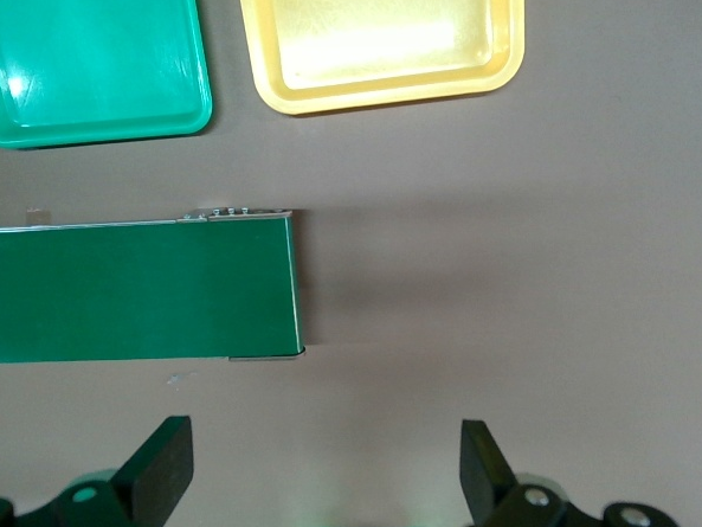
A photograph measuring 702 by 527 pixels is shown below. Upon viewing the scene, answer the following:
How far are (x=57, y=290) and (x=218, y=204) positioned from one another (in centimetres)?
18.9

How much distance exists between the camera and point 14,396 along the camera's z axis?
0.613 metres

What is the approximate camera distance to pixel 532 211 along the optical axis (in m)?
0.503

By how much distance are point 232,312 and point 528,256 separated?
1.096 ft

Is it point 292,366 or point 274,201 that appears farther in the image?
point 292,366

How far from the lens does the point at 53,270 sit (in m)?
0.480

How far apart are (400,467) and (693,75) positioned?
0.567m

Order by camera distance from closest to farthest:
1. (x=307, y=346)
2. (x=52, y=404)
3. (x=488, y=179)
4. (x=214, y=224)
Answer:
(x=214, y=224) < (x=488, y=179) < (x=307, y=346) < (x=52, y=404)

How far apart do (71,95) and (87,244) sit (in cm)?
16.6

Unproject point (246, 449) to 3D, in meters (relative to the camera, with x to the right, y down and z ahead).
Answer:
(-0.140, 0.250, 0.618)

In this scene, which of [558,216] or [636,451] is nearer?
[558,216]

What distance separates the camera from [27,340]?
503 millimetres

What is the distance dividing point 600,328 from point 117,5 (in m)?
0.638

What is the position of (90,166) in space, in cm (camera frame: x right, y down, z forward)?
(-29.2, -10.9, 51.8)

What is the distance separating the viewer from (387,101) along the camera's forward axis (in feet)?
1.500

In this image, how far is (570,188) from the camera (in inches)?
19.43

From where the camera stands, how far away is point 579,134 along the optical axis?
1.563ft

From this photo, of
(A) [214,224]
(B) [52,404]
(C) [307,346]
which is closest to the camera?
(A) [214,224]

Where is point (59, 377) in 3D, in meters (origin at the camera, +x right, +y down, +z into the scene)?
(-0.379, 0.148, 0.600)

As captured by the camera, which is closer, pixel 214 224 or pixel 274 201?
pixel 214 224

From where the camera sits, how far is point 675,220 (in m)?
0.497

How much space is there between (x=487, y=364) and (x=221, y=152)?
399 mm

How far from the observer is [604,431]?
58.0 cm
